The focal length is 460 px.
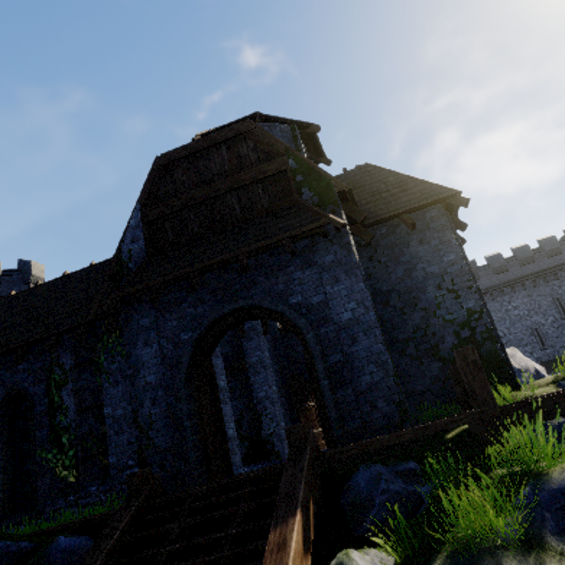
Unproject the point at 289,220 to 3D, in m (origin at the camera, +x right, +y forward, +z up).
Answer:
(0.21, 11.41, 1.55)

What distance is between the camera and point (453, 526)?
5.39 meters

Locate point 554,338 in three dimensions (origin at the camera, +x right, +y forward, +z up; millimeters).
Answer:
(24560, 40404, -5056)

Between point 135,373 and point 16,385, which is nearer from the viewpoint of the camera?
point 135,373

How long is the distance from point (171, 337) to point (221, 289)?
1756 millimetres

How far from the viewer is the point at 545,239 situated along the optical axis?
41.9 meters

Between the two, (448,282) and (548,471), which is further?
(448,282)

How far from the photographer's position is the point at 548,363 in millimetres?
39905

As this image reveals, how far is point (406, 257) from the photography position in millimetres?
13700

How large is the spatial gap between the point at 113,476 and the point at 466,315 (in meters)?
11.5

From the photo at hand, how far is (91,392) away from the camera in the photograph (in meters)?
15.8

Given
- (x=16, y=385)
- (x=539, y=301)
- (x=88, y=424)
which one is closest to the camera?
(x=88, y=424)

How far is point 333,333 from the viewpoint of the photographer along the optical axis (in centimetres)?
1072

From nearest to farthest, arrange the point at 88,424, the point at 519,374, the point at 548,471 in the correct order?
the point at 548,471 → the point at 88,424 → the point at 519,374

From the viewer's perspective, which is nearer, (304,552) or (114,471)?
(304,552)

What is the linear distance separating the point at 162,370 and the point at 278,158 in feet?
20.6

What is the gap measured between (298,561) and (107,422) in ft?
36.4

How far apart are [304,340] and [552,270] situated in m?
39.4

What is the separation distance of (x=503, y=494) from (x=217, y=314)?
7.73m

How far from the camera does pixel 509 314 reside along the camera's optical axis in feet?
138

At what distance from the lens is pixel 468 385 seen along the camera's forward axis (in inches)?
279

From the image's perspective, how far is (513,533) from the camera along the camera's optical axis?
4.60 m

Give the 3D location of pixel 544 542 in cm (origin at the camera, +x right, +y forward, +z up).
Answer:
(268, 465, -265)
